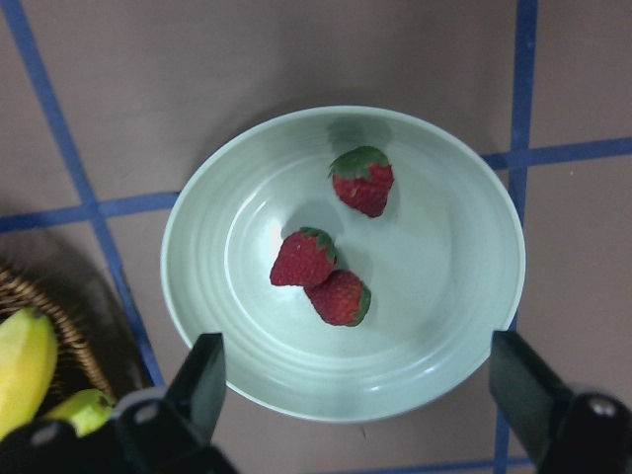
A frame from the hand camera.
What is the depth value of the strawberry at <360, 173> (mm)? Roughly is fine. -> 232 mm
Relative to the gripper's current aim, how far over and up or down is the strawberry at <360, 173> (mm)? Roughly is fine. -> Right 5 mm and up 54 mm
Along the approach vector, what's the offset from the TCP to the plate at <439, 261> (mm)? Roughly is fine. -> 110 mm
Align with the plate: left or right? -> Right
